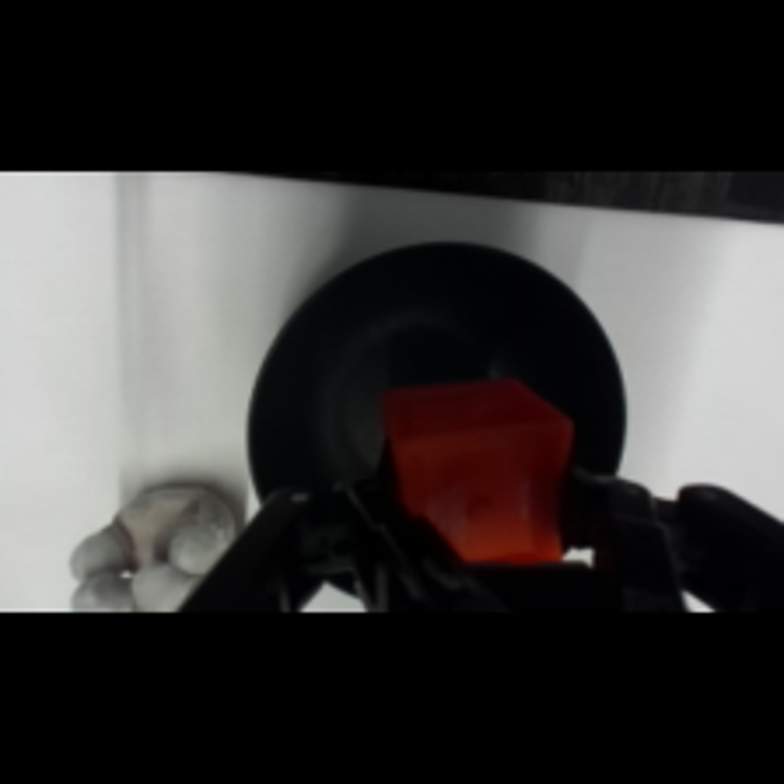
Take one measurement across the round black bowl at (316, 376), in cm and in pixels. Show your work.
Real span ≈ 15.7 cm
Edges: (257, 378), (609, 349)
Apparent span = √((609 − 257)² + (378 − 349)²) = 353 px
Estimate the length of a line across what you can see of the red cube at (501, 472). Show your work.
Real span ≈ 5.3 cm
Edges: (393, 472), (568, 472)
Apparent span = 568 − 393 = 175 px
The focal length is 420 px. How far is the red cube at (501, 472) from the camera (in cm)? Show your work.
Depth = focal length × real span / apparent span = 420 × 5.3 / 175 = 12.7 cm
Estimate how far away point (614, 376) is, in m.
0.194
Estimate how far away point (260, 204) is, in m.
0.221
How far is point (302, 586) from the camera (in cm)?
10.7
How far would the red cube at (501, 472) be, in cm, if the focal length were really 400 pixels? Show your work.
Depth = focal length × real span / apparent span = 400 × 5.3 / 175 = 12.1 cm
